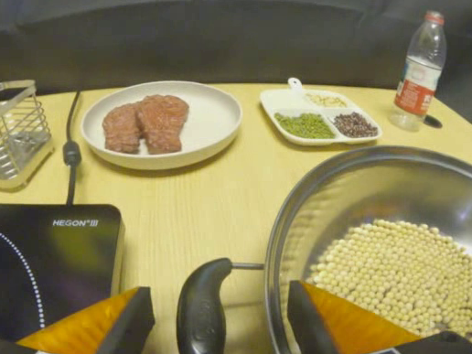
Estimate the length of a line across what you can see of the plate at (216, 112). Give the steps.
Physical span ≈ 22.2 cm
Edges: (80, 125), (240, 125)
Apparent span = 240 − 80 = 160 px
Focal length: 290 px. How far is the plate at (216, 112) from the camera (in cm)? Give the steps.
Depth = focal length × physical span ÷ apparent span = 290 × 22.2 ÷ 160 = 40.2 cm
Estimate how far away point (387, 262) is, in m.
0.206
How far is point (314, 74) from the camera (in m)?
0.541
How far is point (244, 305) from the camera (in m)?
0.201
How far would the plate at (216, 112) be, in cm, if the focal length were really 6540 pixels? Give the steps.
Depth = focal length × physical span ÷ apparent span = 6540 × 22.2 ÷ 160 = 907.4 cm
